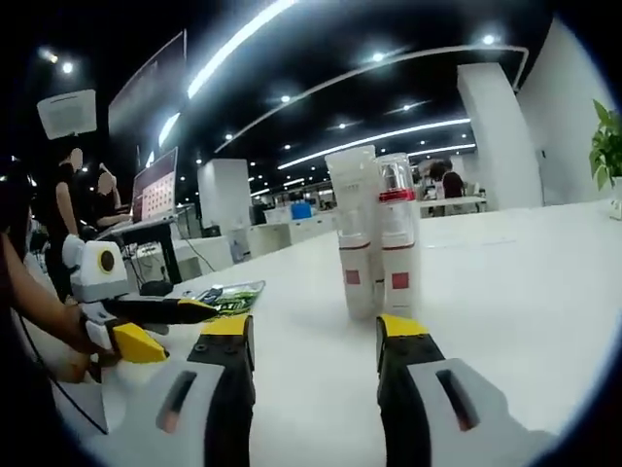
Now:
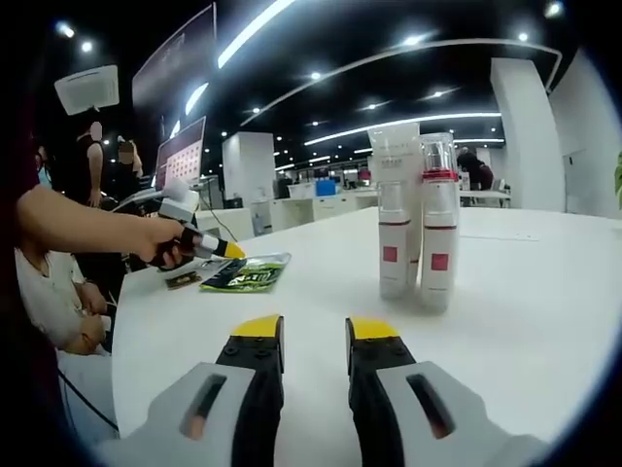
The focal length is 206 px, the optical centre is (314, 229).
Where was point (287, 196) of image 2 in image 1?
[263, 221]
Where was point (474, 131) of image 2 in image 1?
[445, 140]
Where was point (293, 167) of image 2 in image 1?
[268, 192]
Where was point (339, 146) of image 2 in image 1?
[312, 167]
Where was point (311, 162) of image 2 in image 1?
[286, 186]
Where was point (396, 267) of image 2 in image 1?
[360, 288]
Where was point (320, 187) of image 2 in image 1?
[295, 210]
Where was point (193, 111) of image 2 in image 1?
[167, 141]
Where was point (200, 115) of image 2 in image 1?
[173, 145]
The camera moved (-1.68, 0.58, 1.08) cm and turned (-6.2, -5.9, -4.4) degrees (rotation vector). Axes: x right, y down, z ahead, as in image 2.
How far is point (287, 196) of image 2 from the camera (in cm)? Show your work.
Match in image 1: (263, 221)
Lens distortion: small
With the camera's turn undone = (263, 221) rotated by (6.2, 5.9, 4.4) degrees = (286, 196)
Disparity in x = 286 - 287 = -1 px, too small to triangulate
Depth by eye ≈ 386.5 cm
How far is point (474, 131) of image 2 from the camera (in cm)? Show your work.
Match in image 1: (445, 140)
Lens distortion: too large to triangulate
Depth by eye ≈ 344.7 cm
